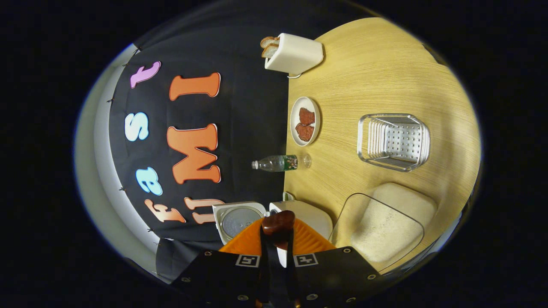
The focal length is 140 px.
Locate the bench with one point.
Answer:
(385,77)

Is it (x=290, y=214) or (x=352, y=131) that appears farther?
(x=352, y=131)

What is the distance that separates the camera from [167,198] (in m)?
0.698

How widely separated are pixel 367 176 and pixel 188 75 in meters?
0.939

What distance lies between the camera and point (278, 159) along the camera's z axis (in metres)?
0.481

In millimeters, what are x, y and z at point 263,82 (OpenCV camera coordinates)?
(-73, -468, 665)

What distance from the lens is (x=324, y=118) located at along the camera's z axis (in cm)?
41.9

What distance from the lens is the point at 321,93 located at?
1.323ft

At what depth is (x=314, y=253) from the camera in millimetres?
67

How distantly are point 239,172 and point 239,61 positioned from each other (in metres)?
0.745

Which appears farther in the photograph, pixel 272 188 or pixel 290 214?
pixel 272 188

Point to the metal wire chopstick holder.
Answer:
[394,141]

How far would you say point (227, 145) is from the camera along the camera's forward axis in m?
0.724

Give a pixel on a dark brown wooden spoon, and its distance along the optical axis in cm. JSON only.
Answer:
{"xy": [278, 222], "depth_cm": 10.7}

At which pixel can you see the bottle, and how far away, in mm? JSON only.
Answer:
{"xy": [278, 163], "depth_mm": 478}

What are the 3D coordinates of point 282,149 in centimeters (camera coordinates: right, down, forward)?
(3.9, -4.7, 82.4)

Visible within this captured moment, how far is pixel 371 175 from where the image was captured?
260 mm

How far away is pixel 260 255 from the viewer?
0.071 m

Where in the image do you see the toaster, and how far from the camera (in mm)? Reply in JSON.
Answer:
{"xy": [295, 53], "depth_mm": 290}

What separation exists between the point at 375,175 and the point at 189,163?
84.0 centimetres

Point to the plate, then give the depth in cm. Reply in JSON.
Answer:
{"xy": [295, 121], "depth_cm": 58.9}

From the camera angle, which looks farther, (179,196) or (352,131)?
(179,196)

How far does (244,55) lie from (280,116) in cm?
48.0
